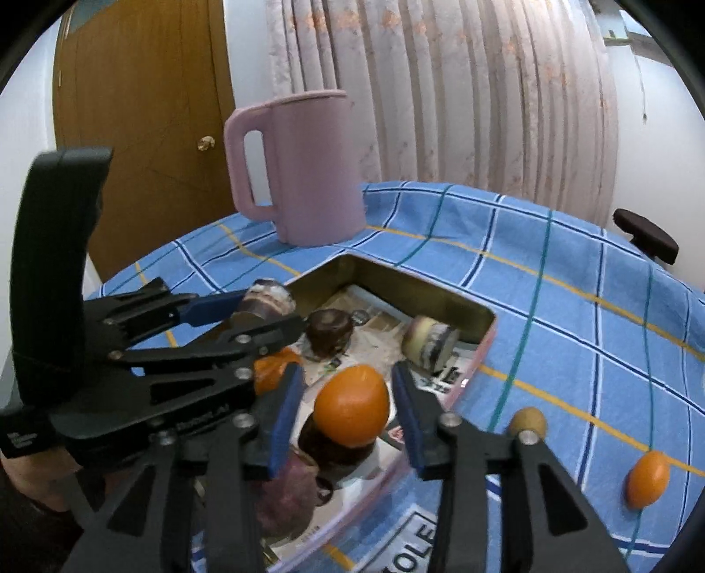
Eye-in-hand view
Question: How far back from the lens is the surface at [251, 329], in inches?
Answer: 5.1in

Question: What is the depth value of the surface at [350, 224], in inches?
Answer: 14.6in

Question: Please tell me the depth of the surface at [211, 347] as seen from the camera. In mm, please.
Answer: 107mm

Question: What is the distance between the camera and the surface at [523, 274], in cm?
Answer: 25.3cm

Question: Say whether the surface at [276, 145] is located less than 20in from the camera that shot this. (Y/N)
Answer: Y

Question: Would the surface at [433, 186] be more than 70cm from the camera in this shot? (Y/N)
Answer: N

